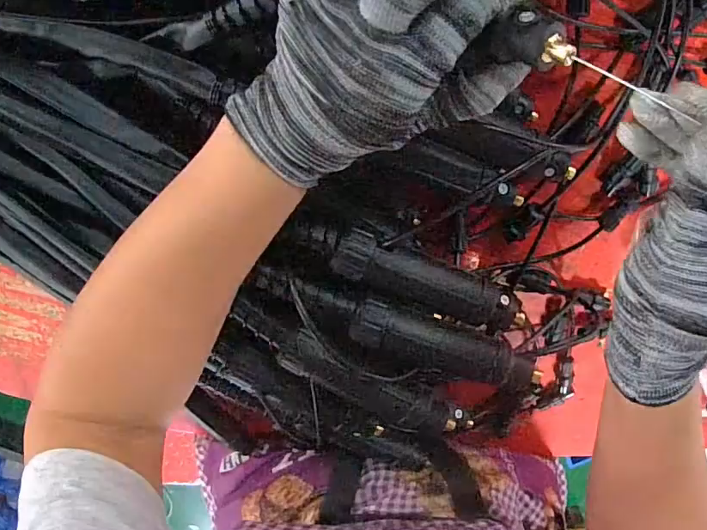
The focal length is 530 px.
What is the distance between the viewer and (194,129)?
27.8 cm

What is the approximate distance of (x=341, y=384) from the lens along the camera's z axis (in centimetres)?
31.6

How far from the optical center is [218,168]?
233mm

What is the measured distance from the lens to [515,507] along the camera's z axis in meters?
0.414

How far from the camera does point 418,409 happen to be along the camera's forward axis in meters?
0.329
